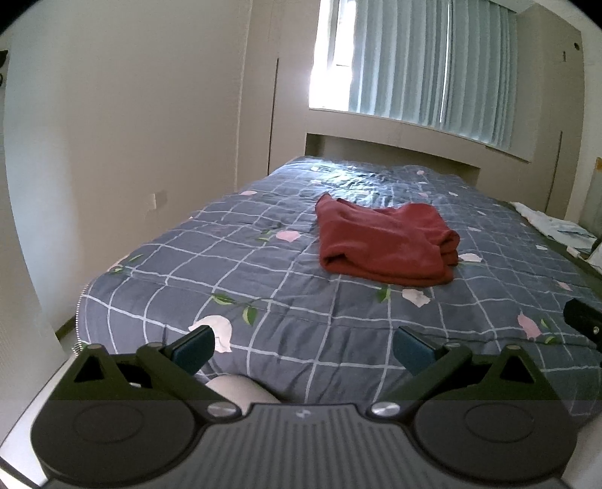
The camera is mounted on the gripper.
| the bed at (188, 263) distance to camera | 0.360 meters |
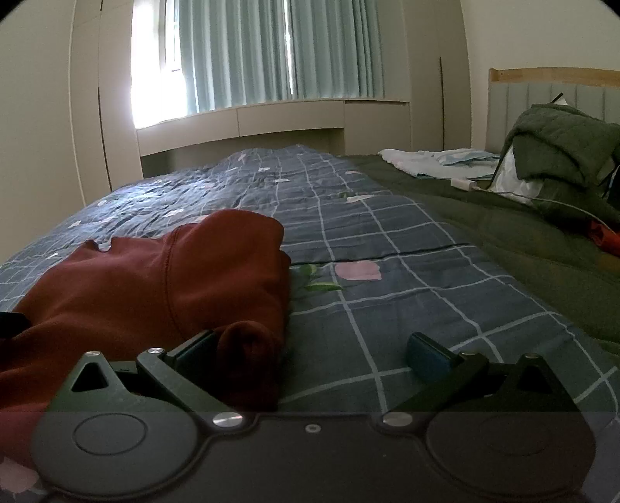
| the point at (83, 238) distance to camera | 0.453 meters |
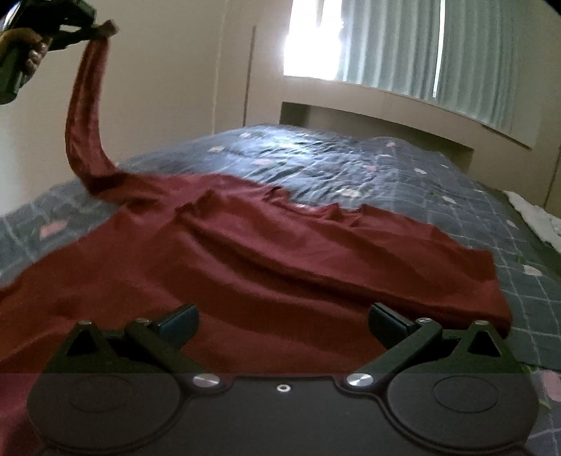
| the point at (120, 89) distance to camera | 1.010 meters |
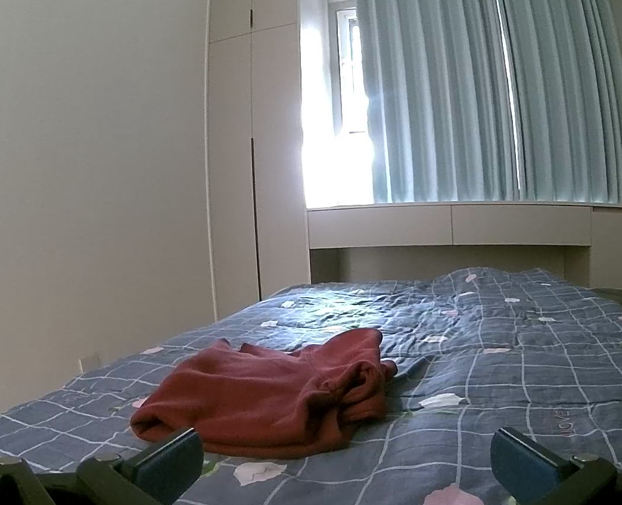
| the point at (570, 86) distance to camera | 2.149 meters |
